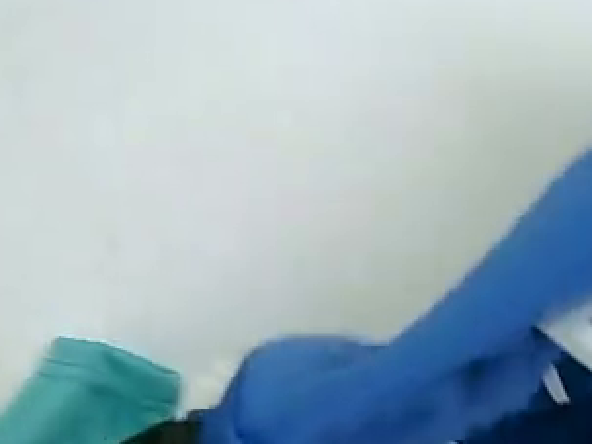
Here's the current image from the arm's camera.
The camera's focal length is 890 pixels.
Pixel (508, 175) has a depth from the camera of thirty-three centimetres.
Pixel (434, 122) has a depth from the camera of thirty-four centimetres.
Pixel (514, 18) has a depth from the camera of thirty-four centimetres.
Pixel (12, 218) has a depth from the camera of thirty-nine centimetres.
Pixel (342, 180) has a depth from the camera of thirty-five centimetres.
